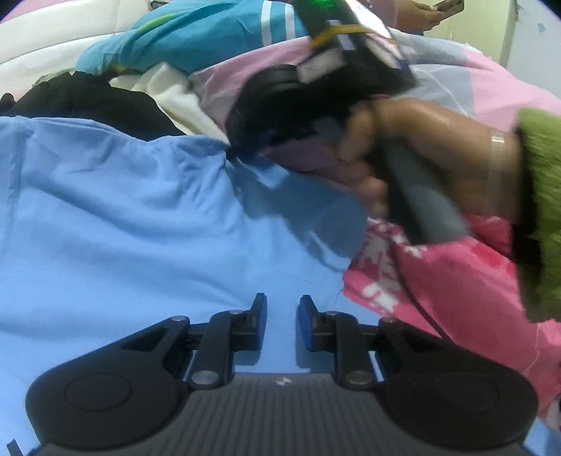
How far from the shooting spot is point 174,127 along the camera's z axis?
8.76 inches

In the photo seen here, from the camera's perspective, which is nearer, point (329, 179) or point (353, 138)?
point (353, 138)

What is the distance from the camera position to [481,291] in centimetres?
19.8

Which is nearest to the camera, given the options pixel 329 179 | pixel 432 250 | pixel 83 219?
pixel 83 219

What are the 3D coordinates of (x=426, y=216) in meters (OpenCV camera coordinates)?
(0.069, -0.011, 0.116)

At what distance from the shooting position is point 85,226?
0.123m

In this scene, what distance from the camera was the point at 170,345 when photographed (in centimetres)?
7.0

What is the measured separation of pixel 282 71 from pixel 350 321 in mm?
124

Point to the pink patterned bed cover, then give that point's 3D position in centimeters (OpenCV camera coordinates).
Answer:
(438, 281), at (13.5, 3.8, 20.2)

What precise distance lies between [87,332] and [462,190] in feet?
0.702

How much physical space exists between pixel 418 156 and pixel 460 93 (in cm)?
17.9

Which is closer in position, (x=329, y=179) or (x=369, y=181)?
(x=369, y=181)

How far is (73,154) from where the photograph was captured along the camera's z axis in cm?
11.6

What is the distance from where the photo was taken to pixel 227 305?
0.148 m

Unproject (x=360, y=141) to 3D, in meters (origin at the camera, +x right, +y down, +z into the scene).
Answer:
(0.040, -0.052, 0.129)

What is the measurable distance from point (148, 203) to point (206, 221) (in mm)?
43

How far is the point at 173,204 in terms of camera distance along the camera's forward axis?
6.58 inches

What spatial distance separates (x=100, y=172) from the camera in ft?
0.433
